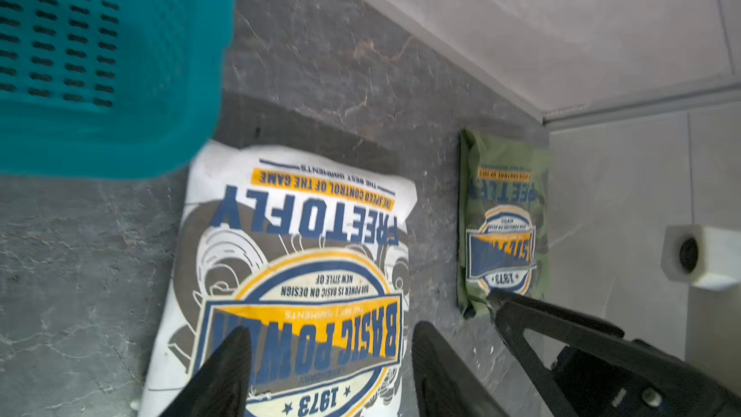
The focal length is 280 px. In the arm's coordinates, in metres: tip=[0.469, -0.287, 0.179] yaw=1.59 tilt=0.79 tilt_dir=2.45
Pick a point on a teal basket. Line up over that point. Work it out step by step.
Teal basket: at (80, 33)
Spot straight below the gripper: (235, 284)
Offset right in the picture ≈ -0.092 m
Offset up in the picture ≈ 0.151 m
Picture right, in the arm's axes = (cos(yaw), sin(yaw)) = (cos(1.59), sin(1.59)) = (-0.019, 1.000)
Picture up, in the arm's axes = (-sin(yaw), cos(yaw)) = (-1.000, -0.019)
Move = offset right × picture right + offset up × picture up = -0.092 × (-0.019, 1.000) + 0.151 × (-1.000, -0.019) = (-0.149, -0.095) m
New position = tip + move = (0.469, -0.287) + (-0.149, -0.095) = (0.320, -0.382) m
Length of the move = √((-0.149)² + (-0.095)²) = 0.177 m
Already lined up (within 0.02 m)? 0.177 ≥ 0.02, so no
